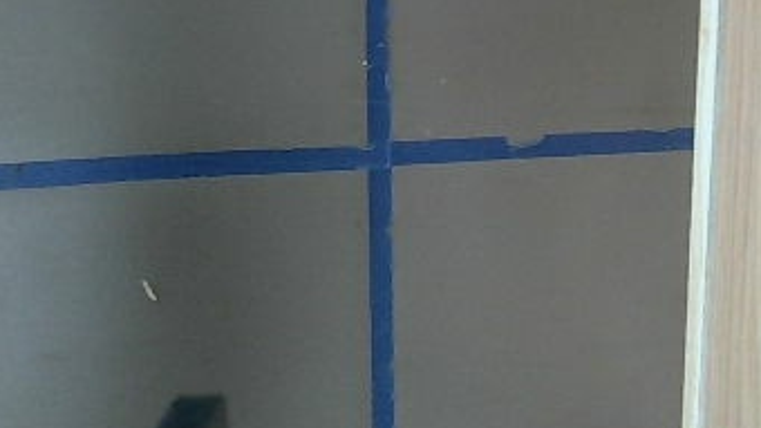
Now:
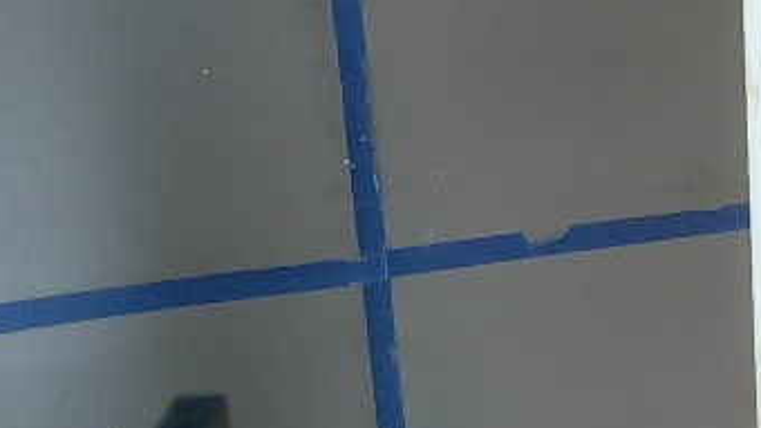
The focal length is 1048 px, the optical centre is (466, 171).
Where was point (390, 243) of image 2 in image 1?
[394, 135]
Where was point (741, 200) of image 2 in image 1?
[687, 125]
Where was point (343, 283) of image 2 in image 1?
[352, 167]
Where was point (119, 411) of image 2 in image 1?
[153, 263]
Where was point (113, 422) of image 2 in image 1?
[146, 271]
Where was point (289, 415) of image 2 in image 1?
[297, 278]
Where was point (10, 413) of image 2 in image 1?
[58, 256]
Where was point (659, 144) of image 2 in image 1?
[624, 72]
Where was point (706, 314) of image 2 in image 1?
[652, 220]
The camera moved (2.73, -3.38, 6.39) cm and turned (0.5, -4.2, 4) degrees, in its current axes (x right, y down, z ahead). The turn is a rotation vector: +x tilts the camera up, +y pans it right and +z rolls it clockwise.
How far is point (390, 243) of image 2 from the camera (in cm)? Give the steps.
Match in image 1: (394, 135)
Lens distortion: small
With the camera's turn undone = (394, 135) rotated by (-0.5, 4.2, -4) degrees = (469, 147)
Disparity in y = 147 - 243 = -96 px
Pixels from centre = 147 - 171 = -24 px
Depth = (focal length × move down - pixels from centre × move ahead) / disparity = (1048 × (-3.38) - (-24) × 6.39) / (-96) = (-3542.24 - (-153.36)) / (-96) = -3388.88 / (-96) = 35.3 cm
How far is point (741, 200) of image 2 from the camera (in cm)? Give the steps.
Match in image 1: (687, 125)
Lens distortion: small
With the camera's turn undone = (687, 125) rotated by (-0.5, 4.2, -4) degrees = (765, 115)
Disparity in y = 115 - 200 = -85 px
Pixels from centre = 115 - 171 = -56 px
Depth = (focal length × move down - pixels from centre × move ahead) / disparity = (1048 × (-3.38) - (-56) × 6.39) / (-85) = (-3542.24 - (-357.84)) / (-85) = -3184.4 / (-85) = 37.5 cm
